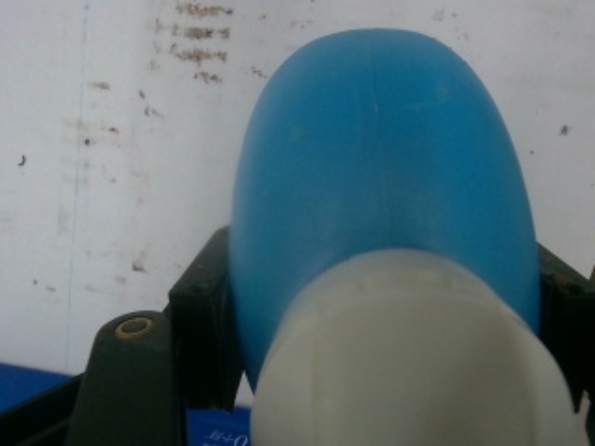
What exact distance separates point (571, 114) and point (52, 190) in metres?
0.289

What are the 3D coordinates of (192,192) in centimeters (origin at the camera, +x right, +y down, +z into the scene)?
(-5.8, -1.7, 23.2)

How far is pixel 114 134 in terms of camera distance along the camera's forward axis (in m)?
0.230

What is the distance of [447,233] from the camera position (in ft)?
0.230

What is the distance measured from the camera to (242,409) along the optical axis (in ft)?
0.836

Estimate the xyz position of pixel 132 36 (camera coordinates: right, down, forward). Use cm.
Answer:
(-8.6, -9.8, 21.7)

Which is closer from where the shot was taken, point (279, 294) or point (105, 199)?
point (279, 294)

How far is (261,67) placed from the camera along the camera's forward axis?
21.3 cm

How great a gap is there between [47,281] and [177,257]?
0.084m

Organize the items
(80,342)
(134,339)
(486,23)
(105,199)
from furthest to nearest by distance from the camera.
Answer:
(80,342) → (105,199) → (486,23) → (134,339)

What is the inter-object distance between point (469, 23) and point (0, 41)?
24.6cm

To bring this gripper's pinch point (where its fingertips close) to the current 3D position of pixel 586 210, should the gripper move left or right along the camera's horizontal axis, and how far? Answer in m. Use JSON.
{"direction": "right", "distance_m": 0.141}

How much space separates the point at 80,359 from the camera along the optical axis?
10.38 inches

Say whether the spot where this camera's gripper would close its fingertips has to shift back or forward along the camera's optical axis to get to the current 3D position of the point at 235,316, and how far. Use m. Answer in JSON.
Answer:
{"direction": "back", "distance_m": 0.029}

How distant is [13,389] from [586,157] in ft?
1.156

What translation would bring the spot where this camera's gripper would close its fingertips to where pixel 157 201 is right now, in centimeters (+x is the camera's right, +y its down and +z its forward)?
(-9.7, -2.0, 12.3)

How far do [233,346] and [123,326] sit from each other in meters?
0.021

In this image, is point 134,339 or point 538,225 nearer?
point 134,339

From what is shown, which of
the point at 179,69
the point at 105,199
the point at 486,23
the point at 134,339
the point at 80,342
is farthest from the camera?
the point at 80,342

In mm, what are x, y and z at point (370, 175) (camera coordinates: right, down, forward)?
(14, -9, 73)

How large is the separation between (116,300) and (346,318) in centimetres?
23.2

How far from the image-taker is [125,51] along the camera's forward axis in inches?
8.63

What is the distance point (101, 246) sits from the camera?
9.66 inches

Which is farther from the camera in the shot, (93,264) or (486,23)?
(93,264)

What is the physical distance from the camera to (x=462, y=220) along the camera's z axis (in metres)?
0.071

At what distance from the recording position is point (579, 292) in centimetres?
7.2

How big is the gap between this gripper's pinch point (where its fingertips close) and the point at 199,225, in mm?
143
